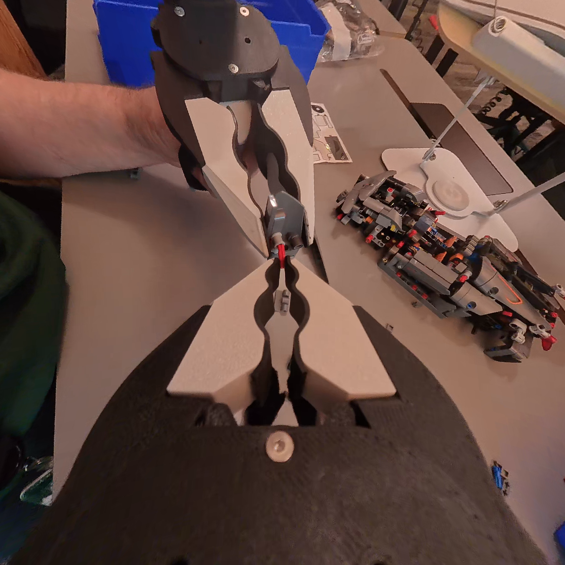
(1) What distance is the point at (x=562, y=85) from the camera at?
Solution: ~21.6 centimeters
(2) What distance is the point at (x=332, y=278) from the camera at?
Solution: ~28.5 centimeters
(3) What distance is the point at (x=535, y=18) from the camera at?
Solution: ~21.3 centimeters
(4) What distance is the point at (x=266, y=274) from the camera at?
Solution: ~11.4 centimeters
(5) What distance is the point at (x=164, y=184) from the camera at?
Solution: ~29.1 centimeters
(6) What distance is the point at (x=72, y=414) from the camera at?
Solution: ~18.6 centimeters
